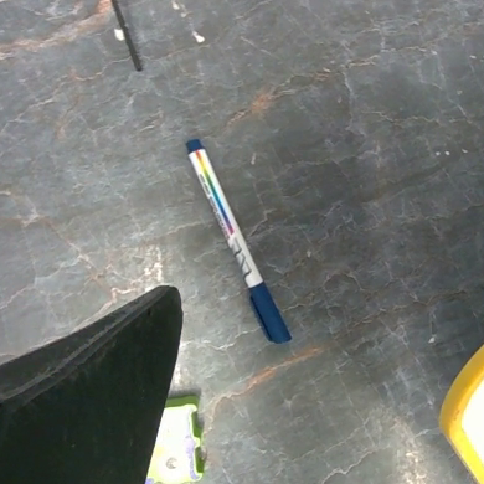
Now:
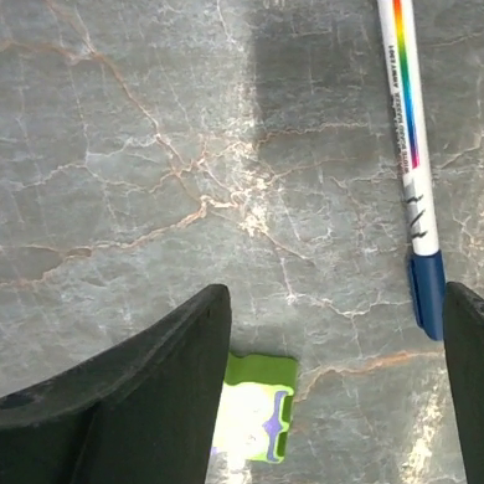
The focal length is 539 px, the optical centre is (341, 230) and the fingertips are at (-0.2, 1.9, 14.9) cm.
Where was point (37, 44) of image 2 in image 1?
[3, 219]
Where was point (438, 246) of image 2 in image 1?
[262, 280]
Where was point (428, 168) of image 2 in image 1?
[241, 234]
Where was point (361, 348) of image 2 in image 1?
[239, 372]
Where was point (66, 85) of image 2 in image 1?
[21, 239]
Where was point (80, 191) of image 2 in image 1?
[31, 306]
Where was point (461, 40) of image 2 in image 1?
[237, 167]
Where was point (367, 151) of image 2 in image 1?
[206, 236]
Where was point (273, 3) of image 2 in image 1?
[136, 170]
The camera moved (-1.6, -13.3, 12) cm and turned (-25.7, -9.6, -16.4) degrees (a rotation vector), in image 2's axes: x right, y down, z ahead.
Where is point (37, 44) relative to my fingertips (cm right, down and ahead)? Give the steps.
Match in image 1: (3, 219)
Lens distortion: small
Without the rotation = (3, 219) rotated by (25.7, 9.6, 16.4) degrees = (130, -122)
Shift in y = -122 - 44 = -166 px
Pixels from centre = -122 - 230 = -352 px
Depth = (focal length * move down - pixels from centre * move ahead) / shift = (539 * (-13.3) - (-352) * 12) / (-166) = (-7168.7 - (-4224)) / (-166) = -2944.7 / (-166) = 17.7 cm
Right of the camera = (x - centre x) * depth / focal length = (37 - 341) * 17.7 / 539 = -10.0 cm
Down from the camera = (y - centre y) * depth / focal length = (44 - 230) * 17.7 / 539 = -6.1 cm
Offset = (right, down, depth) - fingertips = (-10.0, -6.1, 17.7) - (-0.2, 1.9, 14.9) = (-9.8, -8.0, 2.8) cm
If I closed now, would that point be between the fingertips? no
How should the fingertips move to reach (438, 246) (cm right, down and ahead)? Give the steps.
Match in image 1: (262, 280)
Lens distortion: small
Without the rotation = (262, 280) rotated by (25.7, 9.6, 16.4) degrees = (376, 20)
Shift in y = 20 - 246 = -226 px
Pixels from centre = 20 - 230 = -210 px
Depth = (focal length * move down - pixels from centre * move ahead) / shift = (539 * (-13.3) - (-210) * 12) / (-226) = (-7168.7 - (-2520)) / (-226) = -4648.7 / (-226) = 20.6 cm
Right of the camera = (x - centre x) * depth / focal length = (438 - 341) * 20.6 / 539 = 3.7 cm
Down from the camera = (y - centre y) * depth / focal length = (246 - 230) * 20.6 / 539 = 0.6 cm
Offset = (right, down, depth) - fingertips = (3.7, 0.6, 20.6) - (-0.2, 1.9, 14.9) = (3.9, -1.3, 5.7) cm
If I closed now, would that point be between the fingertips? no
